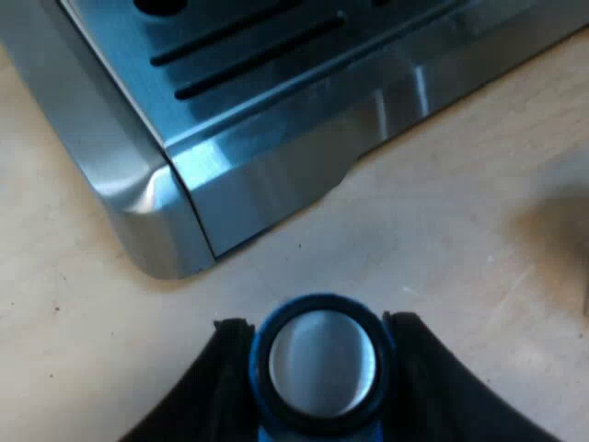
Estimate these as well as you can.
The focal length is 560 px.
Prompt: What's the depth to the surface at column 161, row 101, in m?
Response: approx. 0.176 m

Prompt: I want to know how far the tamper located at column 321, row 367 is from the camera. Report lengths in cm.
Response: approx. 9.2 cm

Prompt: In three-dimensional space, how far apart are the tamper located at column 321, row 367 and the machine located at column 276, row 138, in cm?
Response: approx. 10.3 cm

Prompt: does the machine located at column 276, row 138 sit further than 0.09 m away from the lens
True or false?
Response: true

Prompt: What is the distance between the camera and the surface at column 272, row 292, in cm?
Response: approx. 21.3 cm

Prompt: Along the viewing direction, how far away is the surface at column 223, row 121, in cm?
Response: approx. 17.6 cm

